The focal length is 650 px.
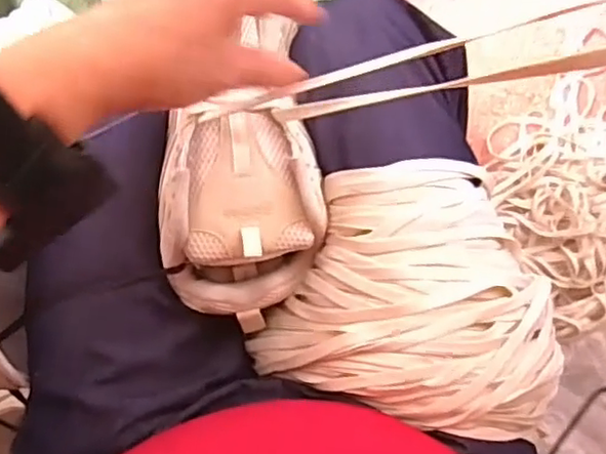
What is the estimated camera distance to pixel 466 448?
38.8 cm

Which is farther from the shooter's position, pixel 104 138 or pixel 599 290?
pixel 599 290

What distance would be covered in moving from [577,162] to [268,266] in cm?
57.6

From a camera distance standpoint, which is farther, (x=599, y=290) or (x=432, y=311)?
(x=599, y=290)

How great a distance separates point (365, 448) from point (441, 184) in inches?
6.64

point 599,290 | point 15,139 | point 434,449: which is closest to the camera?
point 15,139

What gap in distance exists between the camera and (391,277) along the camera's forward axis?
1.276ft

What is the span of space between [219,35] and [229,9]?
0.013 metres

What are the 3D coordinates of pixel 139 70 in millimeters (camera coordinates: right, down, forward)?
(-68, -64, 270)

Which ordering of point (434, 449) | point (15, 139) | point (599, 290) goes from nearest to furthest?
point (15, 139), point (434, 449), point (599, 290)

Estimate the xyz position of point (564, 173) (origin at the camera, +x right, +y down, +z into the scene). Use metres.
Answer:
(0.334, -0.067, 0.859)

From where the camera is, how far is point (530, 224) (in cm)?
85.1

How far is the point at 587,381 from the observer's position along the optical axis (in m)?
0.813

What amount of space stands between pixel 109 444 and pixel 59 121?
0.220 meters

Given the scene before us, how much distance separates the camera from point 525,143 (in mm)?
887

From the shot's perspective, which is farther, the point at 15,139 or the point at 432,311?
the point at 432,311

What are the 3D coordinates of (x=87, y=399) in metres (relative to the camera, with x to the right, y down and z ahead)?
(-0.134, 0.107, 0.391)

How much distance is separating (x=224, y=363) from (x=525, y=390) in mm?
196

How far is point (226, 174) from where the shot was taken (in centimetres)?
39.8

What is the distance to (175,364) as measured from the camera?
426mm

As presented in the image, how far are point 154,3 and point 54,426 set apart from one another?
0.278 metres

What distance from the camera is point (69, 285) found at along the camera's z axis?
0.408 metres

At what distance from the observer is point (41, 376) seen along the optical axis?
41.7 cm
